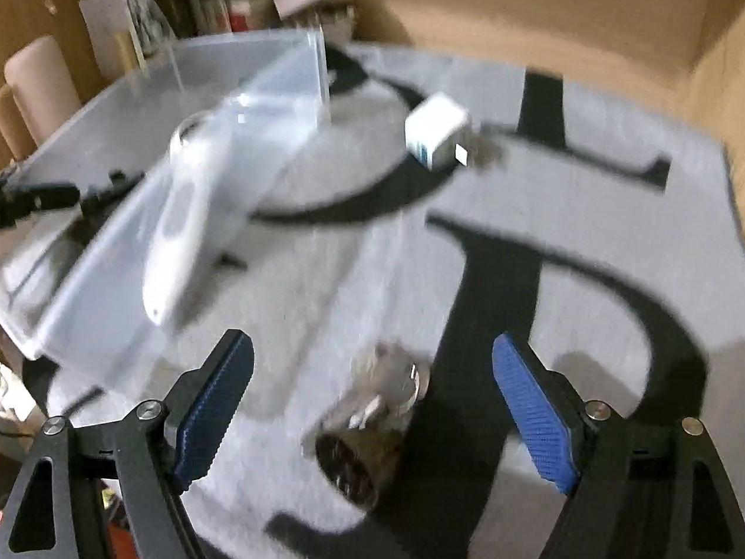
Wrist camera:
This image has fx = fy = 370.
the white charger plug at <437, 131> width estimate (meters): 0.04
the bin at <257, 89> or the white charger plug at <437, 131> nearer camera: bin
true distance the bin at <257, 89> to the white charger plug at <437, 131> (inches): 4
